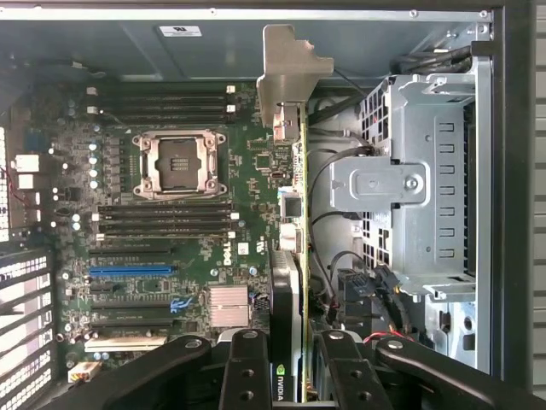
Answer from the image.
Please report the distance between the lens and the motherboard at (x=171, y=214).
14.6 inches

Please report the distance between the lens and the drive cage at (x=418, y=188).
11.9 inches

Please report the distance between the lens and the bracket at (x=291, y=64).
5.0 inches

Please report the distance between the lens and the spot at (x=25, y=143).
13.9 inches

Please report the distance between the lens and the spot at (x=107, y=331).
14.7 inches

Please report the distance between the lens and the spot at (x=328, y=230).
15.4 inches

Compute the norm of the vector from the bracket at (x=291, y=64) to the motherboard at (x=171, y=214).
10.9 inches

